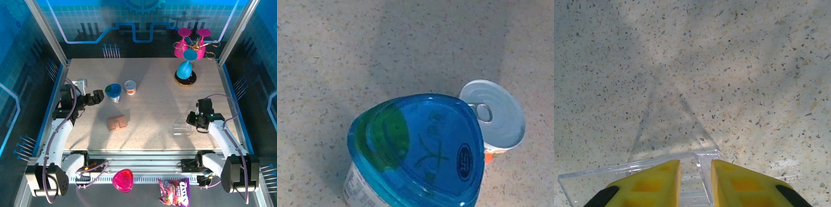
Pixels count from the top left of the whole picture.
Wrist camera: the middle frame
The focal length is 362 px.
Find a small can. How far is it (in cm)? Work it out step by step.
Pixel: (493, 112)
Edges: (480, 80), (511, 148)
Apparent size = √((511 − 480)² + (148 − 80)²) = 75 px
True size ≈ 7.5 cm
Depth = focal length × true size / apparent size = 362 × 7.5 / 75 = 36.2 cm
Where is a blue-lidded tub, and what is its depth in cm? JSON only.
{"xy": [416, 163], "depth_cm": 23.1}
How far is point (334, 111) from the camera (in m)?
0.349
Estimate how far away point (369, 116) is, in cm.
23.8
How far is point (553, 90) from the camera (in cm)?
49.6
